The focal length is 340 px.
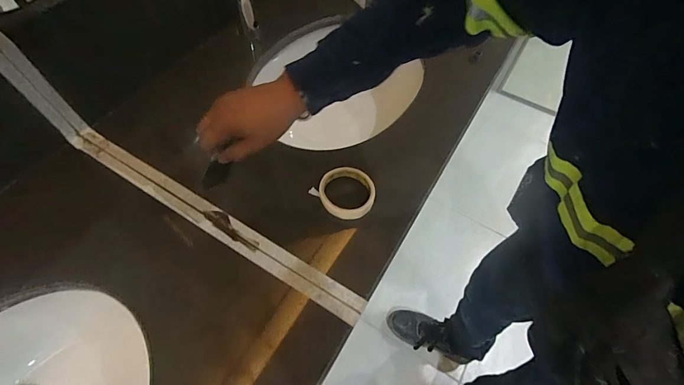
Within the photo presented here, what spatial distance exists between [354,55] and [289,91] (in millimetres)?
88

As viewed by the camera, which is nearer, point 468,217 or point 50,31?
point 50,31

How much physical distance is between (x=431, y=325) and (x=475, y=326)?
11.49 inches

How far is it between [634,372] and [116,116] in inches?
31.68

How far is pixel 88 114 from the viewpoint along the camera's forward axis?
60.8 centimetres

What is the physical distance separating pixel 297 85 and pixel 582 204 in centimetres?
31.8

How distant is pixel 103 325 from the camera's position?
58.1cm

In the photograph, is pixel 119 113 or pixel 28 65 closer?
pixel 28 65

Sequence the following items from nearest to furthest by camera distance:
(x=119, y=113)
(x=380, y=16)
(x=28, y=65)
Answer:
1. (x=380, y=16)
2. (x=28, y=65)
3. (x=119, y=113)

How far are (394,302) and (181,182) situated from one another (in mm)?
947

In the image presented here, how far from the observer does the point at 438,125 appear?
673 mm

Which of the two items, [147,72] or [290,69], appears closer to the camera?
[290,69]

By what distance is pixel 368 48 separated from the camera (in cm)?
38.6

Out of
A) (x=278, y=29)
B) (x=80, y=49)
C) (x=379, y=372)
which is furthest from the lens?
(x=379, y=372)

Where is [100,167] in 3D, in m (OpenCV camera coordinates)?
(-0.414, -0.042, 0.581)

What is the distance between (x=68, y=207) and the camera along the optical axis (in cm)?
53.9

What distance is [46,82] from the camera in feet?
1.760

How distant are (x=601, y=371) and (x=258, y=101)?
0.422m

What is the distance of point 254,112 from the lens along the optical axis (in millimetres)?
413

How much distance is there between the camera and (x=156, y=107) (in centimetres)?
69.6

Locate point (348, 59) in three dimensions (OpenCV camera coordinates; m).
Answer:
(0.008, -0.153, 0.390)

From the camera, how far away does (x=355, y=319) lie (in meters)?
0.471

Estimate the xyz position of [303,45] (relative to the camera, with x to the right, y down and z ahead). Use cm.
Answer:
(-9.9, -37.9, 86.9)
